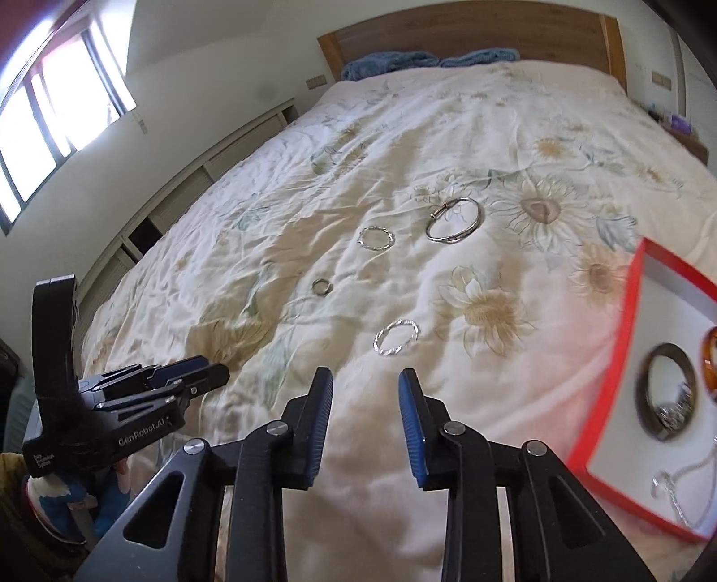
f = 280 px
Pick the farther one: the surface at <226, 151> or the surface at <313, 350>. That would be the surface at <226, 151>.
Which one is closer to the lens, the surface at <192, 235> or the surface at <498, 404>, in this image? The surface at <498, 404>, I think.
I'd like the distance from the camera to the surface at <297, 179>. The camera is 49.0 centimeters from the surface at <297, 179>.
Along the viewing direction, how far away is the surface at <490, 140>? It's 39.0 centimeters away.
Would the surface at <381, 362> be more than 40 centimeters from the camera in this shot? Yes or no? No.
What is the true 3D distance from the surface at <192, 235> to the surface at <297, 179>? Roughly 30.1 centimeters in a straight line.
